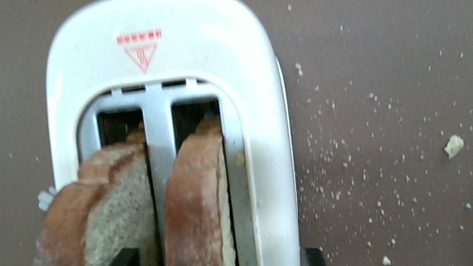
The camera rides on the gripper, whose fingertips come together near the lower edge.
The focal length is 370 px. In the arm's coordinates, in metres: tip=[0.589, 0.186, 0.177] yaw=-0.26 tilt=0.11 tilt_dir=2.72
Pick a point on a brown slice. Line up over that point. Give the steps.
Brown slice: pixel (204, 233)
Going straight down, the gripper lands at: (221, 263)
Error right in the image ≈ 0.002 m
Error up in the image ≈ 0.030 m
Image right, in the arm's axes = (cos(yaw), sin(yaw)) = (cos(-0.26), sin(-0.26)) = (0.966, -0.257)
Image up, in the arm's axes = (-sin(yaw), cos(yaw)) = (0.257, 0.966)
Move = error right * image right + error up * image up = 0.002 * (0.966, -0.257) + 0.030 * (0.257, 0.966) = (0.010, 0.028) m
Goal = tip + move = (0.589, 0.186) + (0.010, 0.028) = (0.599, 0.214) m
Distance to move = sqrt(0.010^2 + 0.028^2) = 0.030 m
Lined up to begin with (within 0.02 m)? 0.030 >= 0.02, so no
